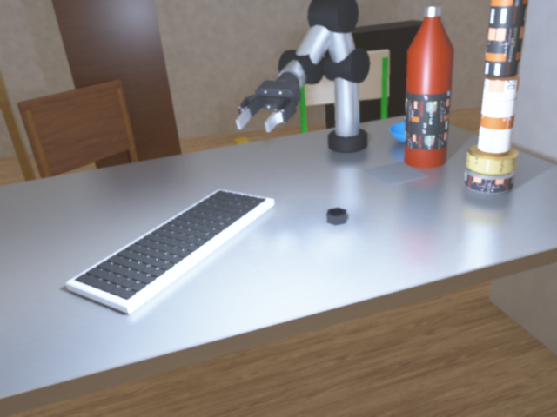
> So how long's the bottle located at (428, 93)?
about 12.3 inches
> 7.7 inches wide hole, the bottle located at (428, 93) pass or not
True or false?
true
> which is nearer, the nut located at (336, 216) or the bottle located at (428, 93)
the nut
